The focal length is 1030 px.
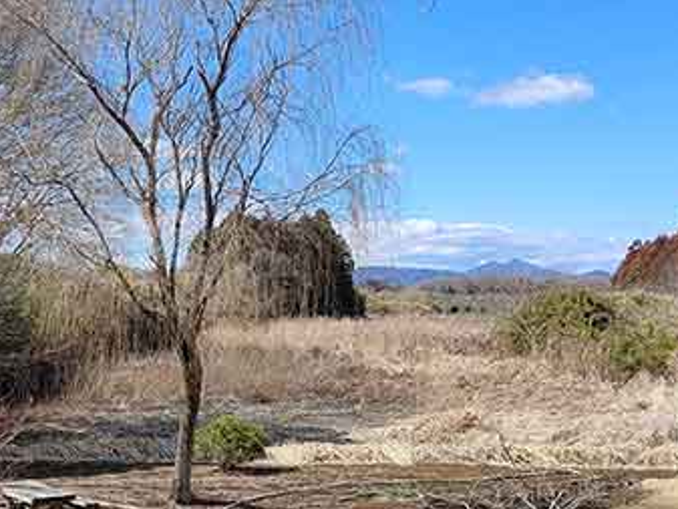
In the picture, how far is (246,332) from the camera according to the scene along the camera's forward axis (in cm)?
2878

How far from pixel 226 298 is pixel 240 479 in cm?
302

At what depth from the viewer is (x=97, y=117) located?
561 inches

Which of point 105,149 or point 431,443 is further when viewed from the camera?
point 431,443

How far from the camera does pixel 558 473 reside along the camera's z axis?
17607mm

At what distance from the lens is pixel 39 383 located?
2085cm

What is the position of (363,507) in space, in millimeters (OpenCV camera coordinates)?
(335, 3638, 14743)

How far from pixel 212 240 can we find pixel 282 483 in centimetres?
465

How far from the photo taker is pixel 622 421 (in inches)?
833

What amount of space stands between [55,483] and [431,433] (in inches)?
331

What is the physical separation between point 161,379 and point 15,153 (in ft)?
30.1

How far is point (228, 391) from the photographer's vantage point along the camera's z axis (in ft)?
87.2

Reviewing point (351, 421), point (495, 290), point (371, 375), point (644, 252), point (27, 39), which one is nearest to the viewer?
point (27, 39)

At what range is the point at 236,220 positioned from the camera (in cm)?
1396

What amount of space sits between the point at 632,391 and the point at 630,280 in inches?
1815

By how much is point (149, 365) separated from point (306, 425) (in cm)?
446

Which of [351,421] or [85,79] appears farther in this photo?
[351,421]

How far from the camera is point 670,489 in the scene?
16.0m

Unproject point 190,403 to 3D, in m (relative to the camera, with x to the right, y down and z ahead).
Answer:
(-2.05, 2.05, 13.98)

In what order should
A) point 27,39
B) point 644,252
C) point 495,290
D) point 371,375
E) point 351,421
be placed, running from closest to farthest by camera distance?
point 27,39 → point 351,421 → point 371,375 → point 495,290 → point 644,252

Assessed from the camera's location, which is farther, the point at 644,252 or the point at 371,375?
the point at 644,252

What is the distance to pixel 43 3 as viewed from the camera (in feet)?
45.0

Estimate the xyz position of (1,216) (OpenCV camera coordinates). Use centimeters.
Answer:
(-643, -75, 1910)
